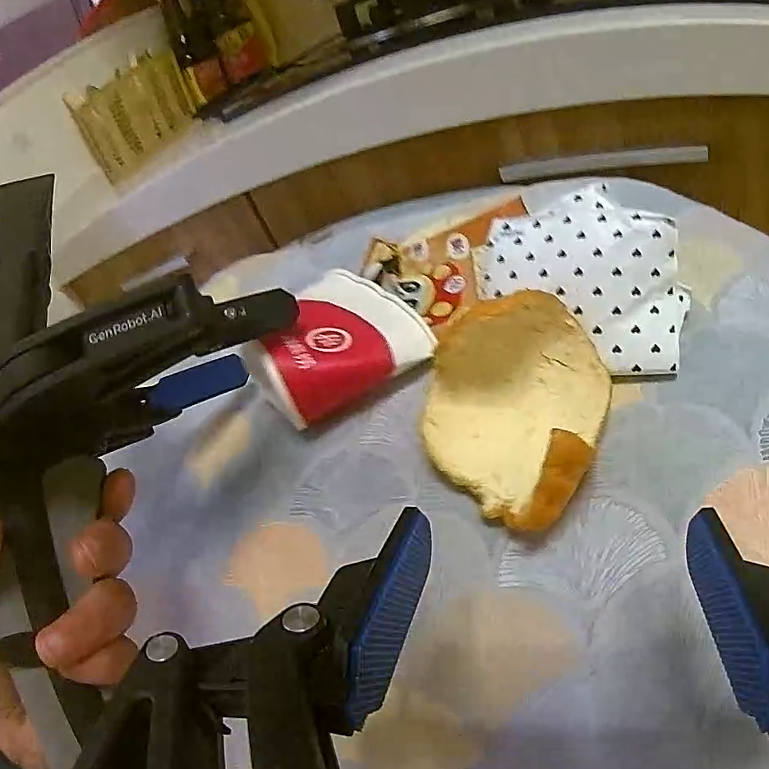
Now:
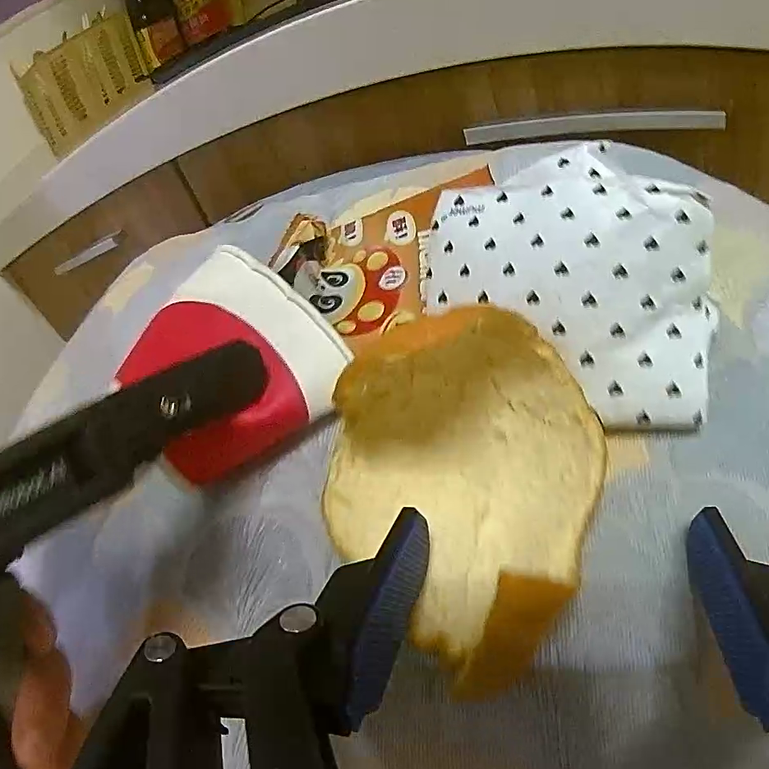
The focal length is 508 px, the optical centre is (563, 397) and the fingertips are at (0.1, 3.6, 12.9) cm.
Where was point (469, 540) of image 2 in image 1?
[521, 446]
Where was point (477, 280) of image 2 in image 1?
[522, 280]
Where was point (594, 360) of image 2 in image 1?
[602, 330]
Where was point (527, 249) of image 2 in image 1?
[555, 259]
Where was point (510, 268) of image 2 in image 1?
[544, 272]
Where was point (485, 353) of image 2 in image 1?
[531, 323]
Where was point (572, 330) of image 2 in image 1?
[587, 311]
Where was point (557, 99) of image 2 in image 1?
[574, 142]
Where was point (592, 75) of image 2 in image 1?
[602, 123]
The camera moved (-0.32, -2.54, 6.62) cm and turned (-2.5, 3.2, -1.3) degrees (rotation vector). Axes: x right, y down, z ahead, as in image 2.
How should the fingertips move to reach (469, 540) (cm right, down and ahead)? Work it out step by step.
Same point in image 1: (521, 446)
Lens distortion: small
Corrected for the turn = (521, 446) rotated by (2.5, -3.2, 1.3) degrees = (492, 423)
Disparity in y = 423 - 540 = -117 px
Pixels from centre = 423 - 397 = 26 px
Depth = (focal length · move down - pixels from centre · move ahead) / disparity = (508 · (-2.54) - 26 · 6.62) / (-117) = (-1290.32 - 172.12) / (-117) = -1462.44 / (-117) = 12.5 cm
Right of the camera ≈ -2.4 cm
Down from the camera ≈ 3.7 cm
From the fingertips = (right, down, depth) - fingertips = (-2.4, 3.7, 12.5) - (0.1, 3.6, 12.9) = (-2.5, 0.1, -0.4) cm
Between the fingers? maybe
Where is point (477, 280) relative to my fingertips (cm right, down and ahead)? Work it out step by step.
Same point in image 1: (522, 280)
Lens distortion: small
Corrected for the turn = (522, 280) rotated by (2.5, -3.2, 1.3) degrees = (496, 254)
Disparity in y = 254 - 280 = -26 px
Pixels from centre = 254 - 397 = -143 px
Depth = (focal length · move down - pixels from centre · move ahead) / disparity = (508 · (-2.54) - (-143) · 6.62) / (-26) = (-1290.32 - (-946.66)) / (-26) = -343.66 / (-26) = 13.2 cm
Right of the camera = (x - centre x) · depth / focal length = (477 - 563) · 13.2 / 508 = -2.2 cm
Down from the camera = (y - centre y) · depth / focal length = (280 - 397) · 13.2 / 508 = -3.0 cm
From the fingertips = (right, down, depth) - fingertips = (-2.2, -3.0, 13.2) - (0.1, 3.6, 12.9) = (-2.3, -6.6, 0.3) cm
Between the fingers? no
